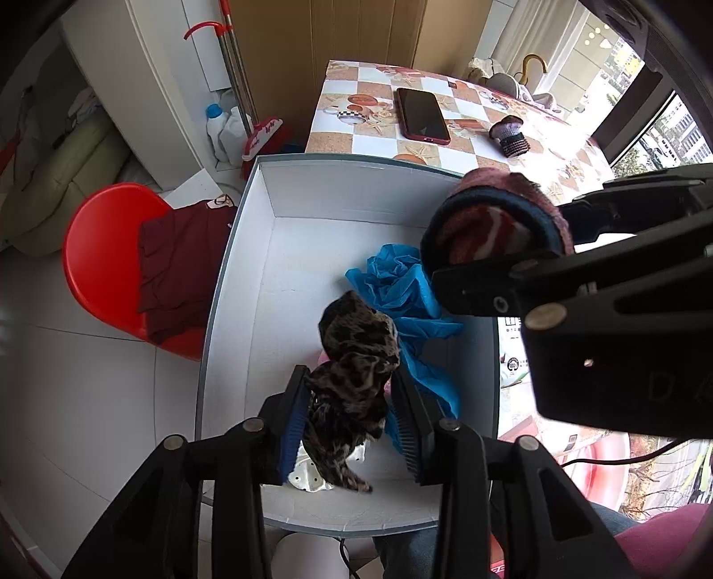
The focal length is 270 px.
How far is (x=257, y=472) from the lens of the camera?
0.208 ft

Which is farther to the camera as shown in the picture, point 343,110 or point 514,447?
point 343,110

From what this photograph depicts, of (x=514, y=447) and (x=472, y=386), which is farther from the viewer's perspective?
(x=472, y=386)

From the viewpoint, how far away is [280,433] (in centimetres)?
7.6

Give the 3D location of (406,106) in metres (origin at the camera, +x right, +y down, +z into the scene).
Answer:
(0.098, -0.340, 0.375)

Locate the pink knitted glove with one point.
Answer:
[490, 222]

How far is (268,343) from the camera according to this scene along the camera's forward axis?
0.265 m

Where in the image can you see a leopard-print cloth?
(356, 356)

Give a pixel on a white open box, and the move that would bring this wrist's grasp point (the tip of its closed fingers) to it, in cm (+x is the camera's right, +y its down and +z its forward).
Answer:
[356,158], offset (0.7, -16.5, 9.1)

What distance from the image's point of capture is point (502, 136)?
1.143 feet

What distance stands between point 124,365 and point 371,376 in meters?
1.100

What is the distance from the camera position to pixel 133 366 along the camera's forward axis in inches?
30.02

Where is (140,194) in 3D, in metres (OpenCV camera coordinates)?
(-0.461, -0.242, 0.437)

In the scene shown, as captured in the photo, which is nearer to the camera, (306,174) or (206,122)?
(306,174)

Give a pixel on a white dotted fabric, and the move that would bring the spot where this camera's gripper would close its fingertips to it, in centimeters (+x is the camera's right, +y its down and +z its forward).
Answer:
(308, 479), offset (-3.5, 11.5, 6.7)

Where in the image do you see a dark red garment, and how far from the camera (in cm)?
(178, 254), 53.7 cm

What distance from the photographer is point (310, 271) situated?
288 millimetres

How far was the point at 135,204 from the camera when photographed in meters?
0.437

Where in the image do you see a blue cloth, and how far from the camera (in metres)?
(401, 285), 0.223 metres

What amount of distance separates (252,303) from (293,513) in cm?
19.4

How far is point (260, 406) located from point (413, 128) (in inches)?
17.06

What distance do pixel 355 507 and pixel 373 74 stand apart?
2.225 ft

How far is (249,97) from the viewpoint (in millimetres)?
623
